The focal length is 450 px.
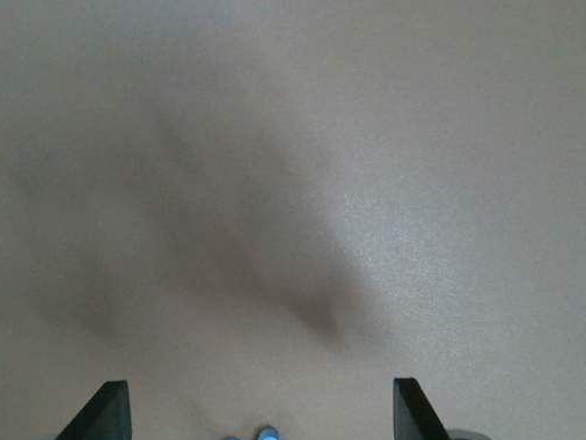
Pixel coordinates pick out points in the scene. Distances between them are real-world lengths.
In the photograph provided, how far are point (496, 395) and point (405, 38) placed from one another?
0.16 metres

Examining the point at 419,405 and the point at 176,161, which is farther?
the point at 176,161

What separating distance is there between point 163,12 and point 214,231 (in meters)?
0.09

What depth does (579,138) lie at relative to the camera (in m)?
0.19

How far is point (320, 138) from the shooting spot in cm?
18.9

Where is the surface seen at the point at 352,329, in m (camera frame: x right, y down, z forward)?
(0.026, 0.048, 0.196)

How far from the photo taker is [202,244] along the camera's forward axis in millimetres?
191

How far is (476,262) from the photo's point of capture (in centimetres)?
19.5

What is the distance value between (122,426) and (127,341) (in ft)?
0.19

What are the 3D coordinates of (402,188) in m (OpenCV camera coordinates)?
(0.047, -0.014, 0.191)

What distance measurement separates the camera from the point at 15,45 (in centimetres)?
18.1

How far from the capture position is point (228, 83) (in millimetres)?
185

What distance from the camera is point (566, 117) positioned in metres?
0.19

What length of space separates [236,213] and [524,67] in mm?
136

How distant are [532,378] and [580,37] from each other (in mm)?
150

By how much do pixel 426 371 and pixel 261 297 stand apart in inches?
3.20

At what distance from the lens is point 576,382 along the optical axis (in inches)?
7.95

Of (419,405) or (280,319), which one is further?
(280,319)

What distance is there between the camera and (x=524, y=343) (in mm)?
199

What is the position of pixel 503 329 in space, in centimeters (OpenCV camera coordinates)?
(9.4, 4.9, 19.8)

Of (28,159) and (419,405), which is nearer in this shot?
(419,405)
